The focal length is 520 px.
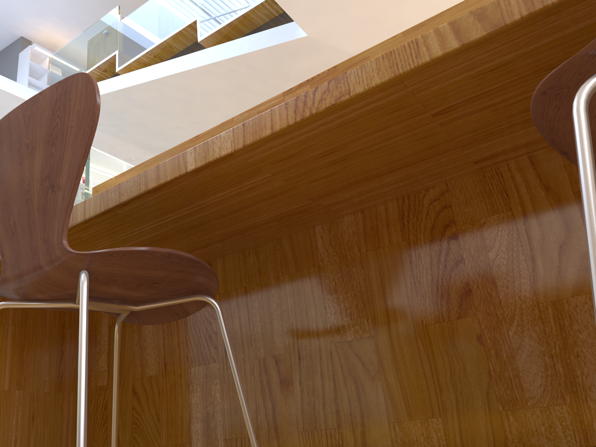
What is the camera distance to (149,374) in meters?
1.54

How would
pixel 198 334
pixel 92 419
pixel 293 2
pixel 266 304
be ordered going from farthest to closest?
pixel 293 2, pixel 92 419, pixel 198 334, pixel 266 304

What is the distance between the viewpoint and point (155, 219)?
116 centimetres

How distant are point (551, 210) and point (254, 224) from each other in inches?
25.9

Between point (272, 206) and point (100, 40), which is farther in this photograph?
point (100, 40)

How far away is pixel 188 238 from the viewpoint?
1.30 metres

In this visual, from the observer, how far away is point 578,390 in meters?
0.93

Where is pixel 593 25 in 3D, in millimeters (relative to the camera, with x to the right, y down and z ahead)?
(401, -268, 701)

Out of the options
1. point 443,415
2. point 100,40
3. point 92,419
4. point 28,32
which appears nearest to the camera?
point 443,415

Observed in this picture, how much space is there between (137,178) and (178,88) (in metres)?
5.83

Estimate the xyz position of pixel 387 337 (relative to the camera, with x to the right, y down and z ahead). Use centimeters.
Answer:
(20, 25, 115)

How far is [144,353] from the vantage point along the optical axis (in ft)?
5.16

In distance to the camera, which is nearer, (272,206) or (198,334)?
(272,206)

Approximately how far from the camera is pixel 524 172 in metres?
1.07

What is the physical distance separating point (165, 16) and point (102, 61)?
125 centimetres

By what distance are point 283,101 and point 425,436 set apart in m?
0.98

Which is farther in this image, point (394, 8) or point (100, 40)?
point (100, 40)

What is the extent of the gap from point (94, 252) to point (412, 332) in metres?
0.68

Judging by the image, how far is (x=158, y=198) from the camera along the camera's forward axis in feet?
3.49

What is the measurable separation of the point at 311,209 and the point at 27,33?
10214 millimetres

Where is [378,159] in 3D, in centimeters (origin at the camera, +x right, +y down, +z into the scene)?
(16, -13, 101)

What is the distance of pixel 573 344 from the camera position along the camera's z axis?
948mm

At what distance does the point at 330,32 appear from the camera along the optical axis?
199 inches
